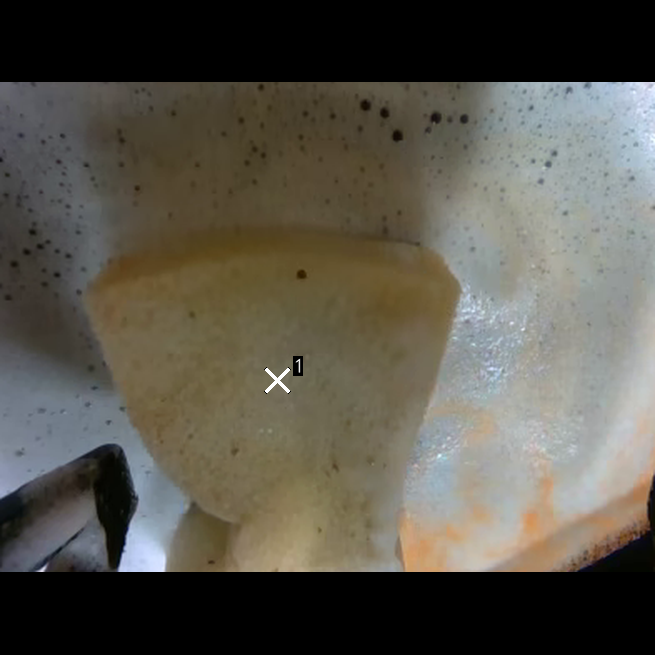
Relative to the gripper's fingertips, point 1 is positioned two centimetres to the left, two centimetres up and zero centimetres back.
